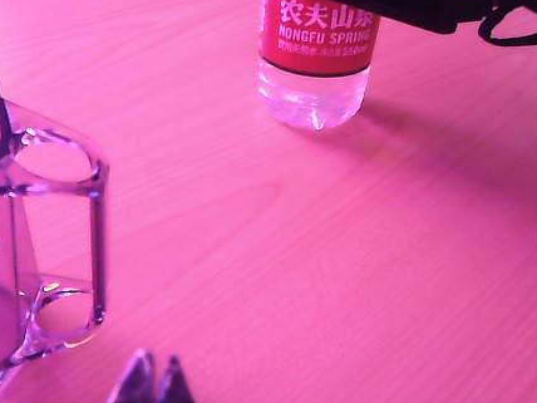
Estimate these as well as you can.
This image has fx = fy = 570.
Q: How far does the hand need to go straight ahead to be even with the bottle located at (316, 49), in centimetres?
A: 22.7
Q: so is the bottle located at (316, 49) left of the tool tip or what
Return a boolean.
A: false
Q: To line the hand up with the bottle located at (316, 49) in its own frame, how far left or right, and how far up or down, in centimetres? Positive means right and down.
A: 6.2, 2.2
